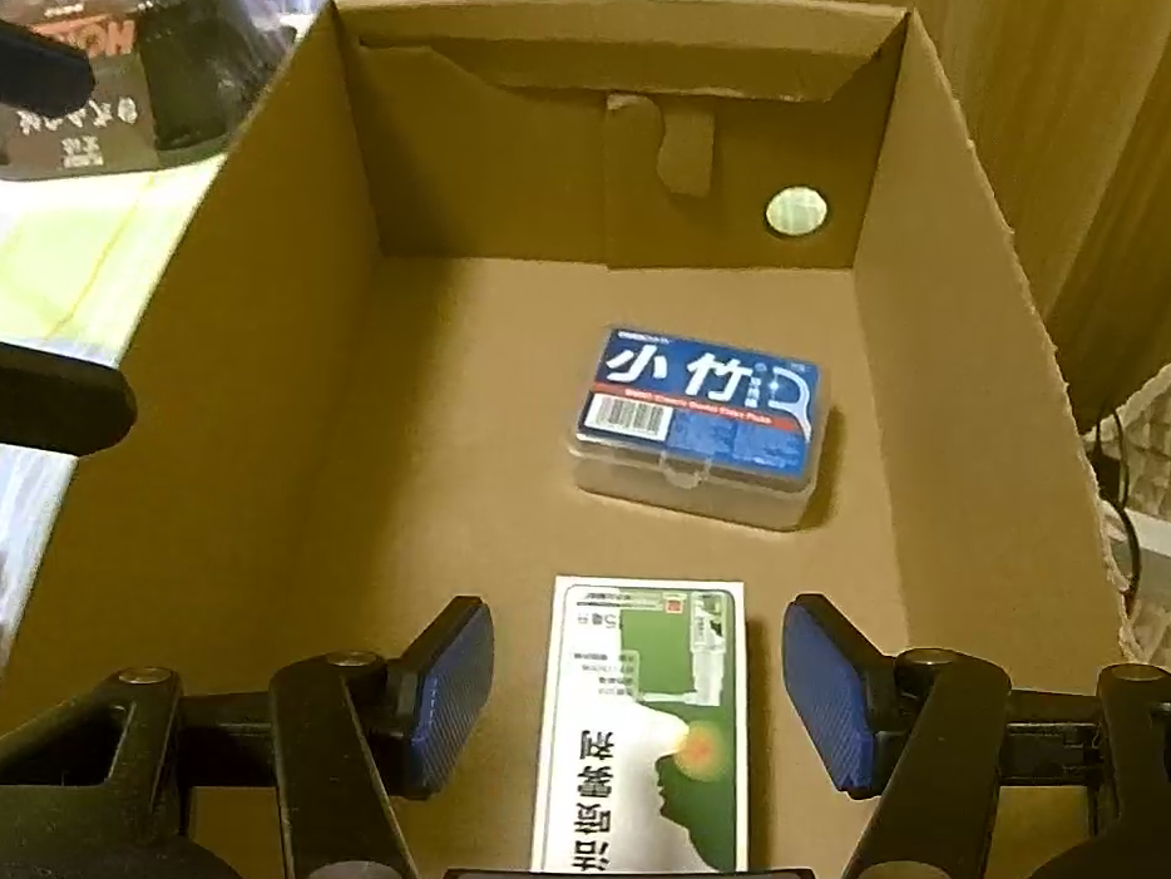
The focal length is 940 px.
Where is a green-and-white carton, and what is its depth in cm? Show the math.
Position in the image: (641, 727)
Edge pixels: (543, 725), (745, 725)
Apparent size = 745 - 543 = 202 px
Real size ≈ 5.4 cm
Depth = focal length × real size / apparent size = 940 × 5.4 / 202 = 25.1 cm
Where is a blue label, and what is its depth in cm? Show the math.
Position in the image: (701, 433)
Edge pixels: (593, 383), (819, 424)
Apparent size = √((819 - 593)² + (424 - 383)²) = 230 px
Real size ≈ 7.6 cm
Depth = focal length × real size / apparent size = 940 × 7.6 / 230 = 31.1 cm
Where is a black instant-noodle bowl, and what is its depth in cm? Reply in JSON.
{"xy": [131, 63], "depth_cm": 40.3}
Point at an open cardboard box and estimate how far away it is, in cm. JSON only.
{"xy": [983, 339], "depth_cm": 23.5}
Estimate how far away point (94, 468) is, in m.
0.18
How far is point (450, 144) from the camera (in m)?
0.35
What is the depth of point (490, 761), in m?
0.26
